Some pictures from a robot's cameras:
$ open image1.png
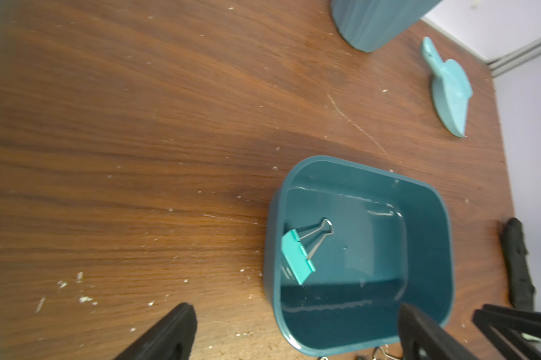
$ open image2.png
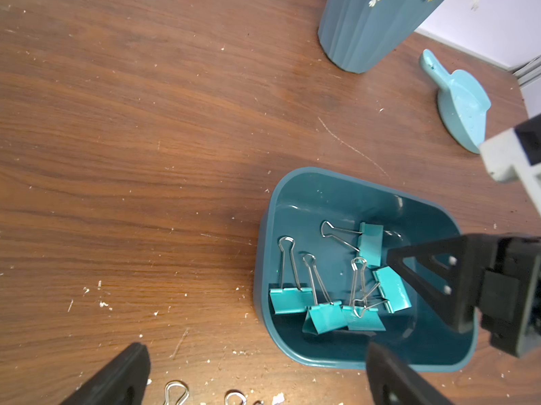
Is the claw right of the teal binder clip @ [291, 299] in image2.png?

No

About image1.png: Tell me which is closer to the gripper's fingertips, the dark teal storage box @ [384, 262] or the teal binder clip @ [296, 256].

The teal binder clip

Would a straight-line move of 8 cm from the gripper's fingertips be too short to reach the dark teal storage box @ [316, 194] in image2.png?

Yes

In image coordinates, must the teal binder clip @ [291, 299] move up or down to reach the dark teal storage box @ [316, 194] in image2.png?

Up

